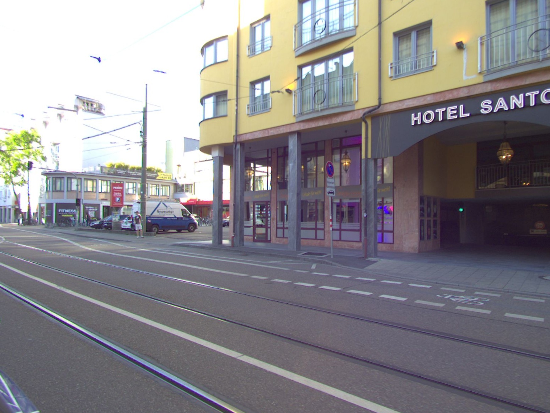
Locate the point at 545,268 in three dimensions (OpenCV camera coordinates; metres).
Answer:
(7.34, 1.65, 9.44)

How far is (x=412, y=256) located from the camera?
12.5 metres

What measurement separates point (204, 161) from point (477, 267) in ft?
155

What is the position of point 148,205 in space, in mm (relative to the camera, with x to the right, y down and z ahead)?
(-9831, -69, 27957)

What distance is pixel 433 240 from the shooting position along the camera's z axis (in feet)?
50.6

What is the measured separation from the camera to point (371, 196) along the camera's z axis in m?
12.6

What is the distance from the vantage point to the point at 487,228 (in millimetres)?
25021

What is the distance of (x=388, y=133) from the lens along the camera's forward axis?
12.1 metres

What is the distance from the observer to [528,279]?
832 cm

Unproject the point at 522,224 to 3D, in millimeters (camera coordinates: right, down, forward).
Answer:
(18893, 1359, 26598)

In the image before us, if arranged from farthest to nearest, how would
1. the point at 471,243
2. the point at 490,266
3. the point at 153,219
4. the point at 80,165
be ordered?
the point at 80,165 > the point at 153,219 > the point at 471,243 > the point at 490,266

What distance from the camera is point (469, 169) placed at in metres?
16.6

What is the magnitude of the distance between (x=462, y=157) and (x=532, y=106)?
7.74m

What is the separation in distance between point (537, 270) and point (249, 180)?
520 inches

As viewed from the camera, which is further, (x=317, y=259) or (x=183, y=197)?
(x=183, y=197)

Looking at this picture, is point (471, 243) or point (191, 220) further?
point (191, 220)

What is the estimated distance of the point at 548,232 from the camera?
25498mm

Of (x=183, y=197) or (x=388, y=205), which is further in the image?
(x=183, y=197)

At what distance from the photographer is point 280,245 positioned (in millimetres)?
17987

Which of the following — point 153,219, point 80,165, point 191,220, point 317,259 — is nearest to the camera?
point 317,259

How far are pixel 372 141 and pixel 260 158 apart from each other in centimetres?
880

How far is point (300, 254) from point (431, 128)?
20.9 ft

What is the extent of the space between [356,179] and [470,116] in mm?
6241
